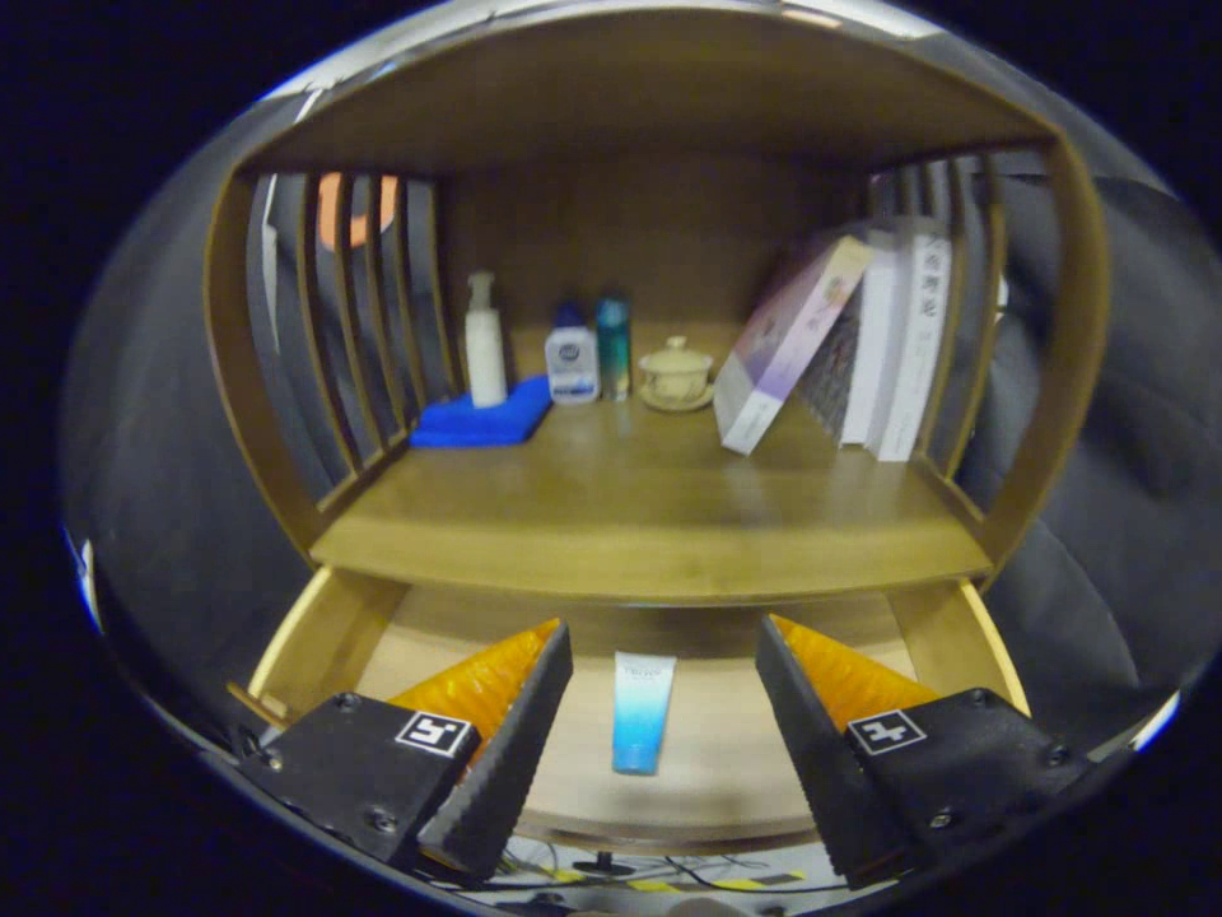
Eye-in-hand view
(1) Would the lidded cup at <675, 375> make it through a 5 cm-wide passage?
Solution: No.
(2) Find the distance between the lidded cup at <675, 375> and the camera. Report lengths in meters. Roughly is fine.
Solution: About 0.43 m.
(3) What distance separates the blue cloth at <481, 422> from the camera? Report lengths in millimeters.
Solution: About 399 mm.
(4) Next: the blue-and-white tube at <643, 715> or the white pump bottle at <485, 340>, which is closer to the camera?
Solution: The blue-and-white tube.
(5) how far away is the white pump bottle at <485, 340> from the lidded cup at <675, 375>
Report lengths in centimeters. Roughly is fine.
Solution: About 24 cm.
